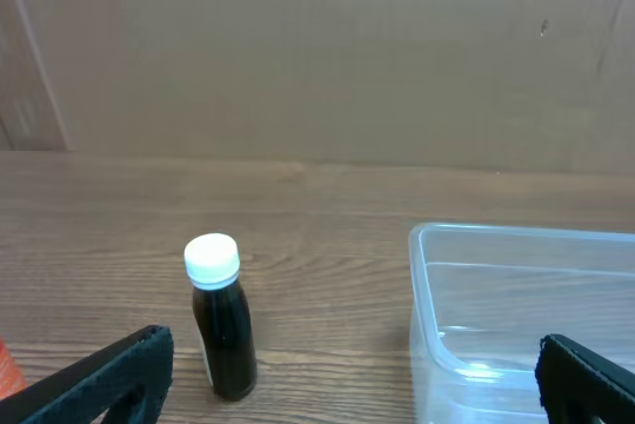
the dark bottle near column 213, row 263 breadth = 0.030 m
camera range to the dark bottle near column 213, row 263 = 0.214 m
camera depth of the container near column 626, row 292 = 0.283 m
